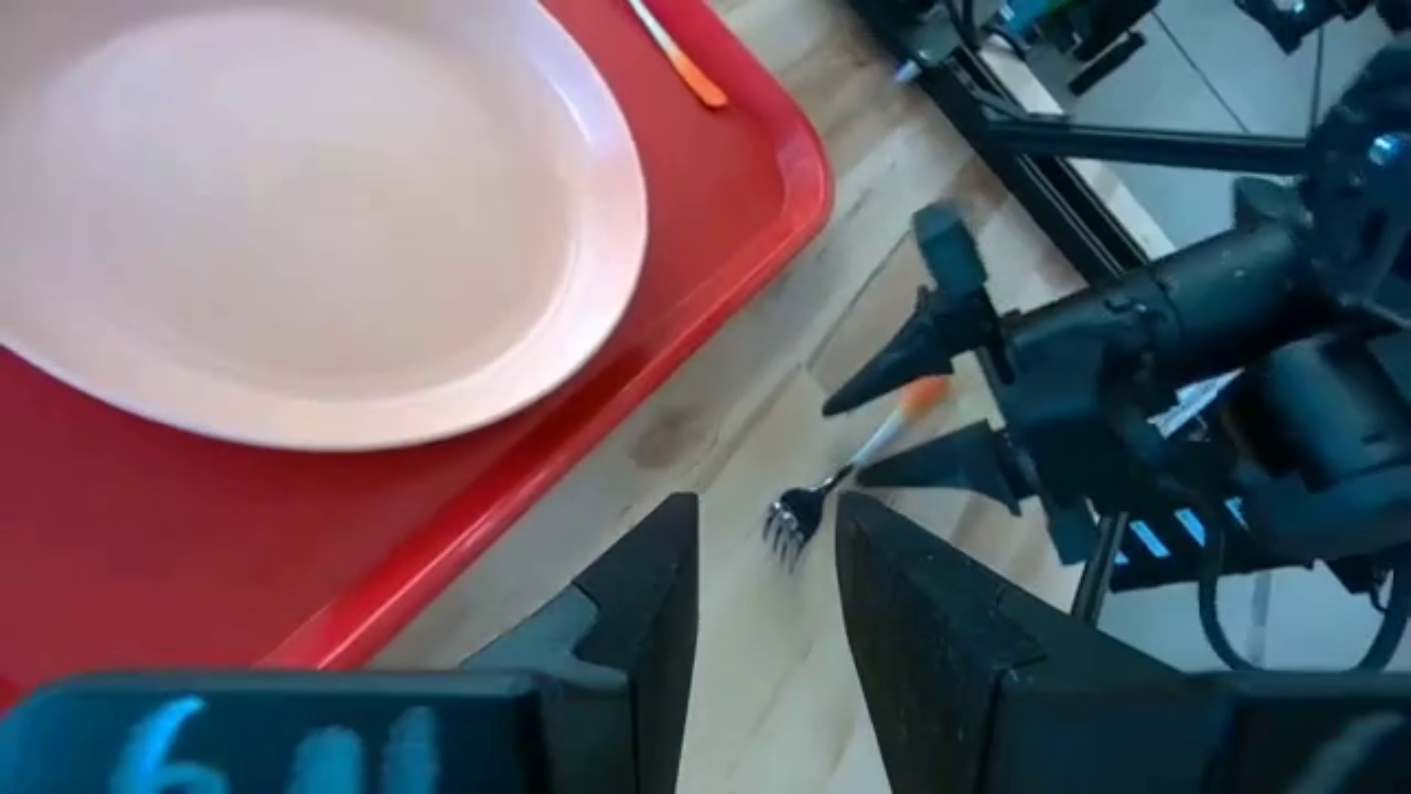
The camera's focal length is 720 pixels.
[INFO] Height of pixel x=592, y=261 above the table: 0.023 m
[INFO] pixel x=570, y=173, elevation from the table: 0.016 m
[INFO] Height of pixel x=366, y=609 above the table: 0.018 m
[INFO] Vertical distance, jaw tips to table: 0.193 m
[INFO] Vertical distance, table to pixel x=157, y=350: 0.016 m
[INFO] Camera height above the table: 0.283 m
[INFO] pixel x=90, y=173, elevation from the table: 0.016 m
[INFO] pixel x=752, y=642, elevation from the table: 0.000 m
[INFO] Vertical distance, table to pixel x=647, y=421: 0.000 m
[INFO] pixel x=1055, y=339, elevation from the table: 0.115 m
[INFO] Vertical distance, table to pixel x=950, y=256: 0.109 m
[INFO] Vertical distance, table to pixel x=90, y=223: 0.016 m
